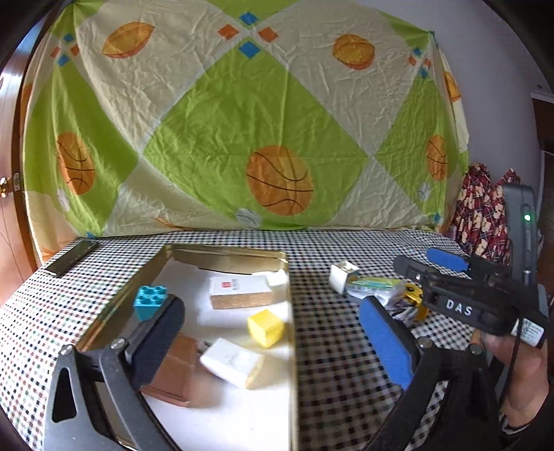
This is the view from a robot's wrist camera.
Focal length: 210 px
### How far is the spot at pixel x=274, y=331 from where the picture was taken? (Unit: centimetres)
20.1 cm

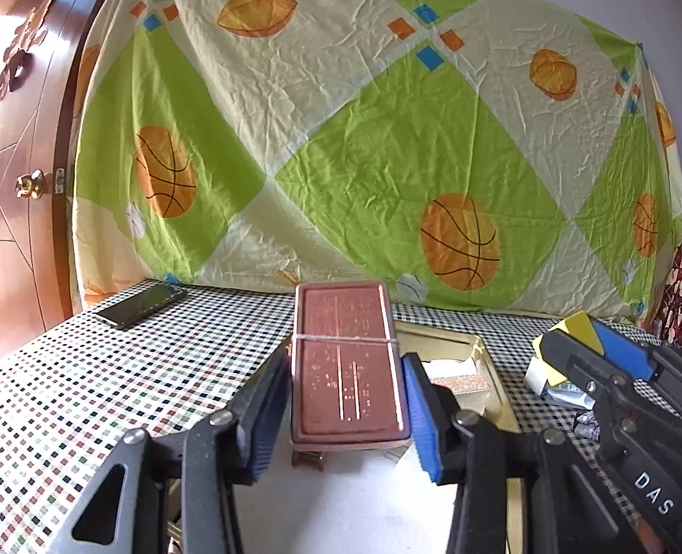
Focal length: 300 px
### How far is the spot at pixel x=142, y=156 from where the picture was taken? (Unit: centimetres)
40.9 cm

